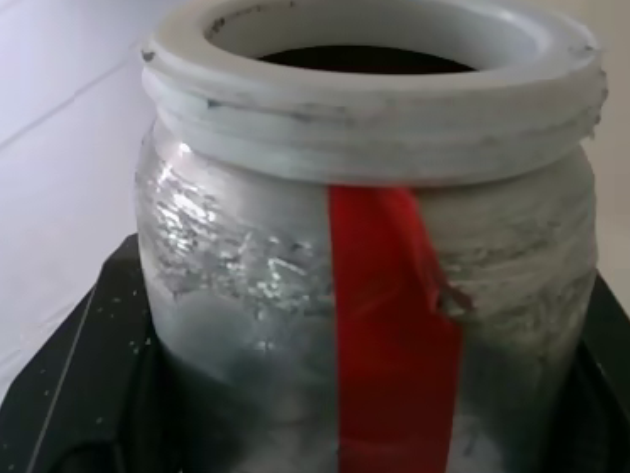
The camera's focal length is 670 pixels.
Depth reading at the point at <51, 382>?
About 2.5 in
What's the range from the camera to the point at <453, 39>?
About 2.8 in
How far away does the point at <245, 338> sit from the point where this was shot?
About 2.3 in
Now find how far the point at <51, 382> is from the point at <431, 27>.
About 2.1 in
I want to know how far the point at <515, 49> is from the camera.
About 2.6 in
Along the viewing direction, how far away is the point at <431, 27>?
About 2.8 in
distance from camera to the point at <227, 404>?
About 2.5 in
